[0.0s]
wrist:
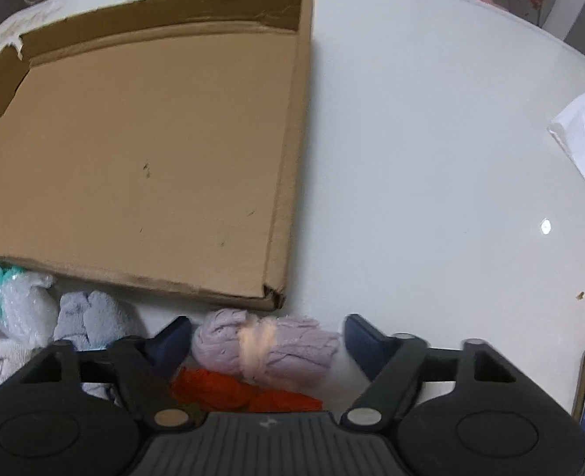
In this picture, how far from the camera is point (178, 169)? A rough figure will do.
0.16 meters
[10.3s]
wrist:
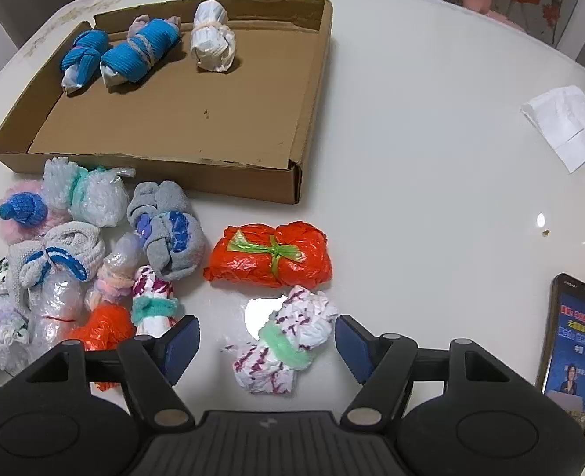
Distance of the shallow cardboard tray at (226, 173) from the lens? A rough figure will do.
0.19 meters
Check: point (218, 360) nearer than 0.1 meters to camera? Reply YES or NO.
NO
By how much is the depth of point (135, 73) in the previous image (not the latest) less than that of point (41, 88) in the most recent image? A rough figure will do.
0.06 meters
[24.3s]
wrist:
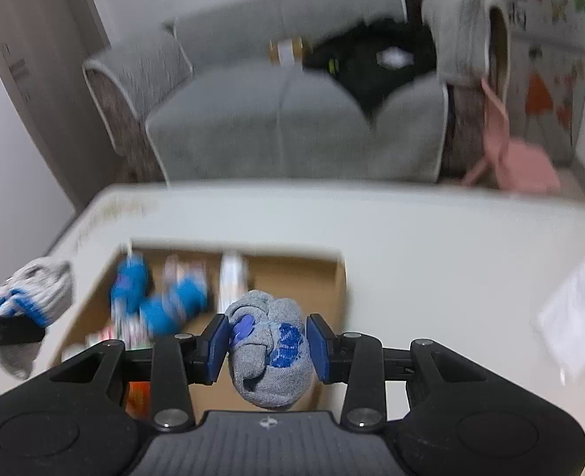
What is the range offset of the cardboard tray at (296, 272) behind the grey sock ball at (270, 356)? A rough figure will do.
0.24 meters
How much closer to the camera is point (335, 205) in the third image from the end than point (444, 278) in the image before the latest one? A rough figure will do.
0.04 meters
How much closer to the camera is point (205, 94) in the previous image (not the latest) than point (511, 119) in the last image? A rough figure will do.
0.54 meters
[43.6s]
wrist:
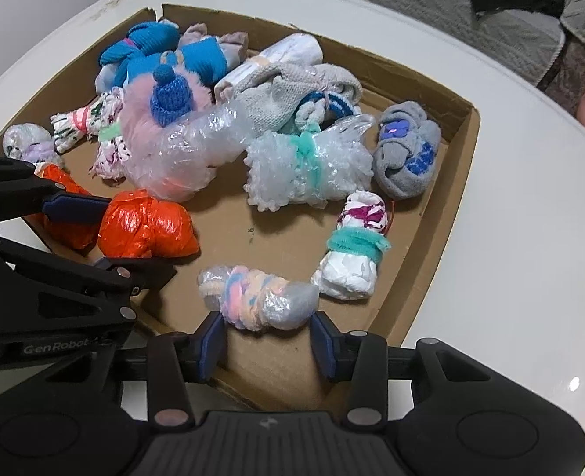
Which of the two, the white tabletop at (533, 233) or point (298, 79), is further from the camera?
the white tabletop at (533, 233)
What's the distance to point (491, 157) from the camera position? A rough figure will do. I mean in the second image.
0.24 meters
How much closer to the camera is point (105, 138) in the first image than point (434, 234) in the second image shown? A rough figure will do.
0.04 meters
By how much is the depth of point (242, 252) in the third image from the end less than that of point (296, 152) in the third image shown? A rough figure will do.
0.82 meters
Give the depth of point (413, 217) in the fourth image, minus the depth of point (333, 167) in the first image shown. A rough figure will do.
0.04 meters
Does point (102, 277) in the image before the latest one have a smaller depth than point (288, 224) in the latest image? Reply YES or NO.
NO
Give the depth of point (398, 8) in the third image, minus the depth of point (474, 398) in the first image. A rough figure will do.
0.88 meters
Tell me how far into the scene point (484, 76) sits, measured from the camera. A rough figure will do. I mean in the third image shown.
0.69 meters
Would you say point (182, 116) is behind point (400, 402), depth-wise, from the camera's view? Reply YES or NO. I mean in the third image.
YES
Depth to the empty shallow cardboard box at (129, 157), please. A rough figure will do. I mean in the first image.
0.16 meters
